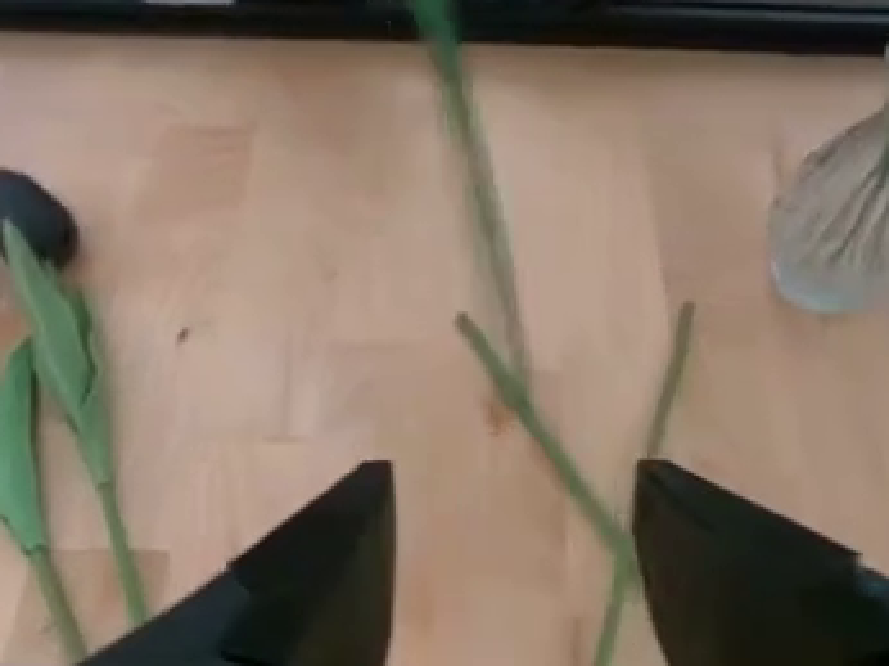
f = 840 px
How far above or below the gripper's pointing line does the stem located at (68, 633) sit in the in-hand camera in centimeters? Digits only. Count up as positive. -12.3
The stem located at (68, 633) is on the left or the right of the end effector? left
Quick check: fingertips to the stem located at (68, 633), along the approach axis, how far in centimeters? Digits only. 13.4
